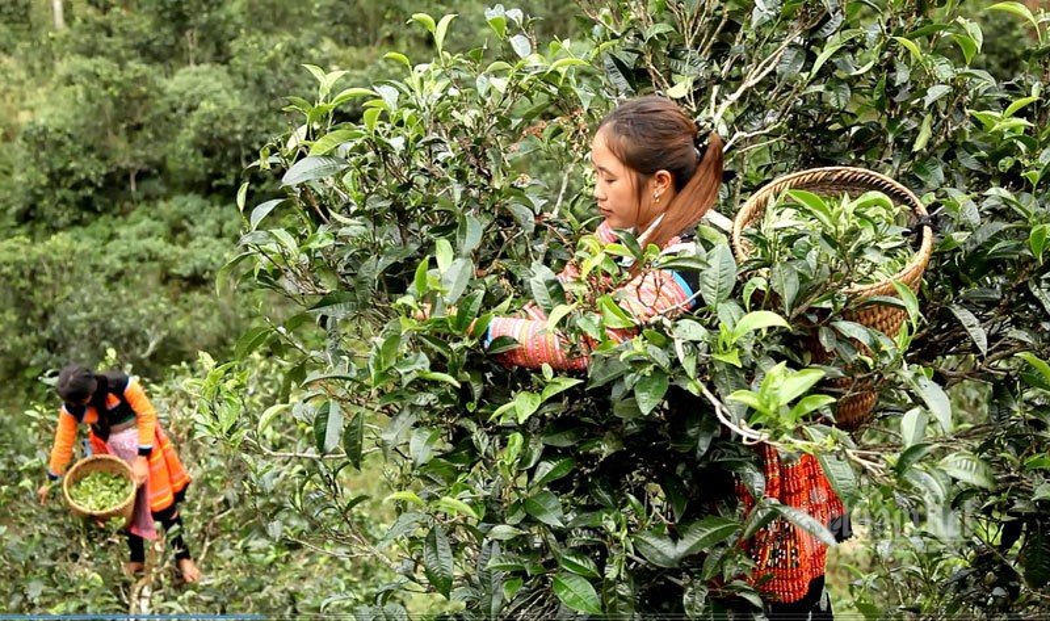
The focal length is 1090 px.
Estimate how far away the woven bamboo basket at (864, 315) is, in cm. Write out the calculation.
Edges: (841, 166), (841, 428)
Actual size ≈ 37.2 cm
Apparent size = 428 - 166 = 262 px
Distance from the camera = focal length · actual size / apparent size = 1090 · 37.2 / 262 = 154.8 cm
